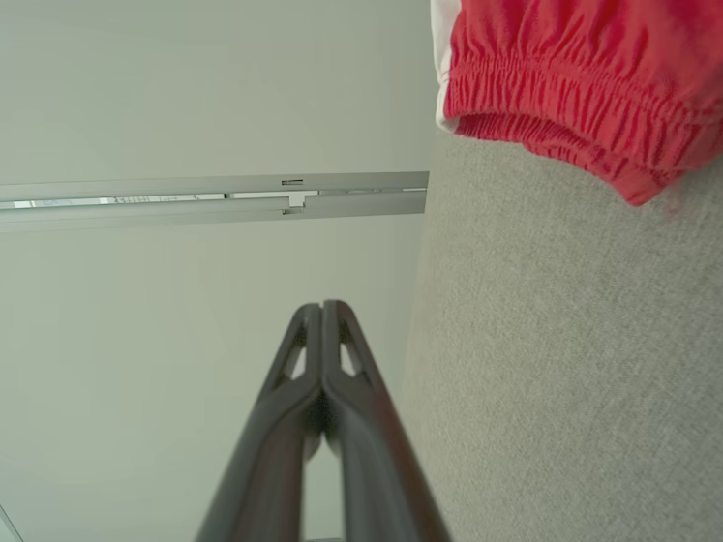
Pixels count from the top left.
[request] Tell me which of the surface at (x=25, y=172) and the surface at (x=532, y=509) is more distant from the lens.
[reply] The farther one is the surface at (x=25, y=172).
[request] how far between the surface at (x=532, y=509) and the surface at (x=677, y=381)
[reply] 126 millimetres or so.
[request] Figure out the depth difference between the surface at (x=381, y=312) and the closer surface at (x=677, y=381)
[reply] 757 millimetres behind.
